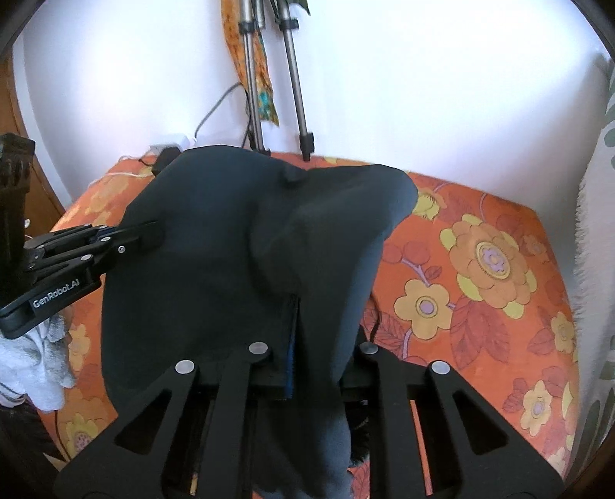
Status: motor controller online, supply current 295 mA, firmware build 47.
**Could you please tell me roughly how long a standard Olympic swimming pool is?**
A standard Olympic swimming pool is 50 metres long.

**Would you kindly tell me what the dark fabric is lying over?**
The dark fabric is lying over the orange floral cloth.

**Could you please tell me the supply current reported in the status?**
295 mA

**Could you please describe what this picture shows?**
A piece of dark fabric is held up by black grippers above an orange floral surface, with metal stand legs and a white wall behind it.

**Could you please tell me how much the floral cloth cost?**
The photo can't show that.

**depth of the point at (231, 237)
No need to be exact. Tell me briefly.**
About 15cm from the camera.

